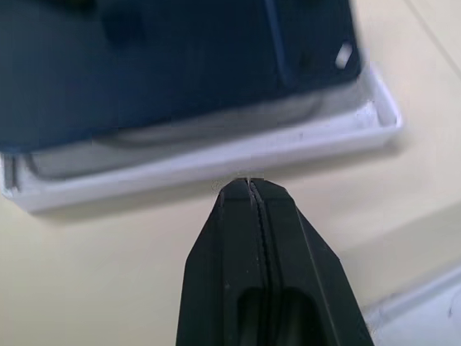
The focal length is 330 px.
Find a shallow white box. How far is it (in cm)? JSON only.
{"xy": [362, 126], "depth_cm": 18.2}
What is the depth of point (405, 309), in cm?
14.3
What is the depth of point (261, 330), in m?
0.061
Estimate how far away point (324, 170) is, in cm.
16.8
